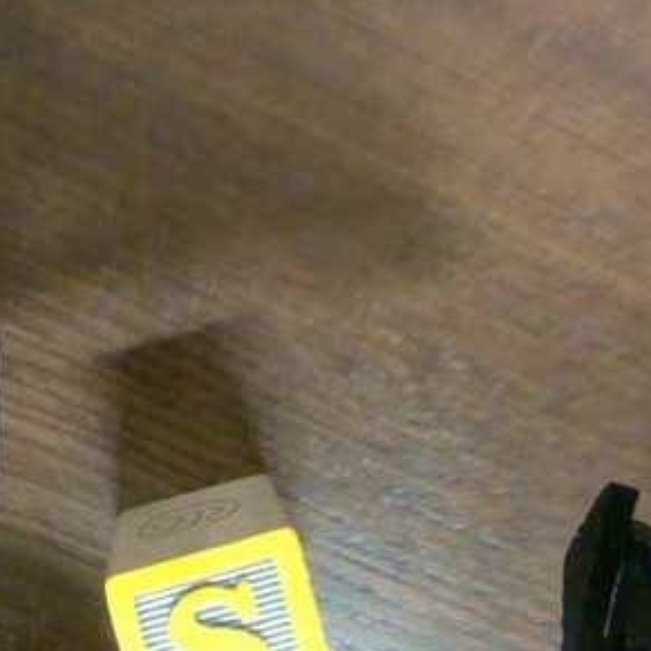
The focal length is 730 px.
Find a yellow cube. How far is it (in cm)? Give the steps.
Location: (213, 611)
Endpoints: (118, 637), (309, 586)
Apparent span = sqrt((309 - 118)^2 + (637 - 586)^2) = 198 px
Physical span ≈ 3.1 cm
Distance from the camera = focal length * physical span / apparent span = 730 * 3.1 / 198 = 11.4 cm
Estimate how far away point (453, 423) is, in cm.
15.6
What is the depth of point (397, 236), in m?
0.15
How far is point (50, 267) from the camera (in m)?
0.14
